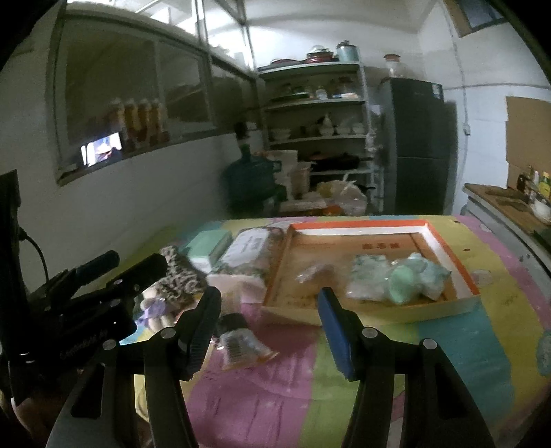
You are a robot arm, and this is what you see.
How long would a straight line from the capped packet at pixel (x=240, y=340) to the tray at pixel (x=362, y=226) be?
Straight line: 317 millimeters.

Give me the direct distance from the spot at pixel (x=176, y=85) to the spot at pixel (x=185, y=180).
About 538 millimeters apart.

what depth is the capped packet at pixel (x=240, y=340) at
Maybe 199 millimeters.

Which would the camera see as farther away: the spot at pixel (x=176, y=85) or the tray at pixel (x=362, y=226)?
The spot at pixel (x=176, y=85) is further away.

